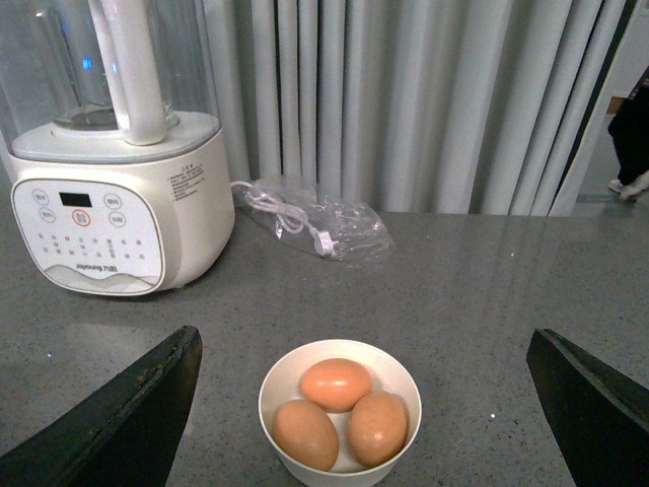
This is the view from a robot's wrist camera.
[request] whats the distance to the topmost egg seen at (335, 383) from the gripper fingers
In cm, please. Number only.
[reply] 22.8
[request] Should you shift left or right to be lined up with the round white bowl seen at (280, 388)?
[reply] left
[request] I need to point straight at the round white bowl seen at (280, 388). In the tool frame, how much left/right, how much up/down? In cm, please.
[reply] 4.4 left and 18.5 down
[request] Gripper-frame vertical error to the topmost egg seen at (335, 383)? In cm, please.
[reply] 17.7 down
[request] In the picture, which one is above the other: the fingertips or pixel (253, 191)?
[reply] pixel (253, 191)
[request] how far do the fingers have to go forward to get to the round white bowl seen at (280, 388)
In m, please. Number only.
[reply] 0.145
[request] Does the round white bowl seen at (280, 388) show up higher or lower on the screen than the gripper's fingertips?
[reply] lower
